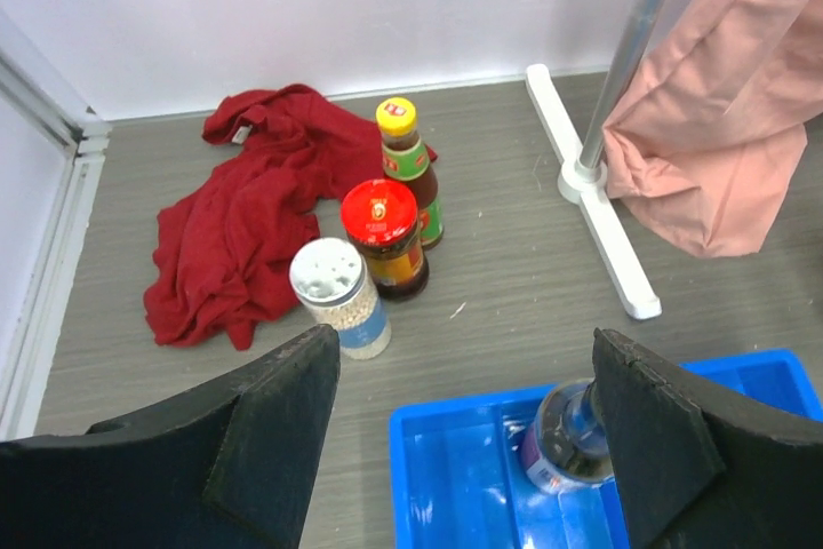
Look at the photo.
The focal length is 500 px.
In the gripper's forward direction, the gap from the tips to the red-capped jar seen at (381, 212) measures 0.233m.
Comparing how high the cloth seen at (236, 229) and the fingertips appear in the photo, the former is higher.
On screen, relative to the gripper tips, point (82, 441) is lower.
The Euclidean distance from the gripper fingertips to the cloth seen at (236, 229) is 0.433m.
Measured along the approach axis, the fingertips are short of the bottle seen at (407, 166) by 0.274m.
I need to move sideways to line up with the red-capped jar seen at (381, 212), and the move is 0.076m to the left.
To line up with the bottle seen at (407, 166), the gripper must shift left.
